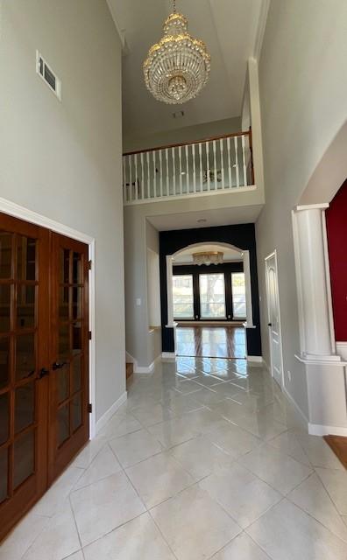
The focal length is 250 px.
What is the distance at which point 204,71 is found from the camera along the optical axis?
271cm

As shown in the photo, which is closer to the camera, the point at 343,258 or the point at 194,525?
the point at 194,525

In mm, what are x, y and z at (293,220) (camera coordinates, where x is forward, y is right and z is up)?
(2812, 1377, 686)

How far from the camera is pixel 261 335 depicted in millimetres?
5332

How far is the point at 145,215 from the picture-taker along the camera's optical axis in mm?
4844

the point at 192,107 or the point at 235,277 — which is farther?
the point at 235,277

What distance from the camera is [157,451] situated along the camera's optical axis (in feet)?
7.88

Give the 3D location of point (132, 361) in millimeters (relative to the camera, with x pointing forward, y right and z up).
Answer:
(4859, -804, -1617)

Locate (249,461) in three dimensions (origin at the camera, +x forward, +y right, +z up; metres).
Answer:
(2.22, 0.68, -1.64)

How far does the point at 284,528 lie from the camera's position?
5.16 feet

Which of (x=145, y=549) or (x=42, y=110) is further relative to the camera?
(x=42, y=110)

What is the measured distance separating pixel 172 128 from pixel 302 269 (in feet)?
18.3

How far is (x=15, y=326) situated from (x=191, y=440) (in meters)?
2.05

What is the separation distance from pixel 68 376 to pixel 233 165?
16.7 feet

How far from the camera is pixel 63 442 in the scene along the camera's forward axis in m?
2.20

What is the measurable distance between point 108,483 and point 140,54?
6.45 m

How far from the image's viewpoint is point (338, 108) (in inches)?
63.4

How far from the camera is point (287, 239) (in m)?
3.07

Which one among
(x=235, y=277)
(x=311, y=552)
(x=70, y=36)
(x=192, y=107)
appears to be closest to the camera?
(x=311, y=552)

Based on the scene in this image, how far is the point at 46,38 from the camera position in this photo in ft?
7.02

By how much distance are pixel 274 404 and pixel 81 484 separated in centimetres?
248

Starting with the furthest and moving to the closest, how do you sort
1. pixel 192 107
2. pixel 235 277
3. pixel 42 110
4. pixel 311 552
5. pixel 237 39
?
pixel 235 277 → pixel 192 107 → pixel 237 39 → pixel 42 110 → pixel 311 552

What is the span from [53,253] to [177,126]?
580 cm
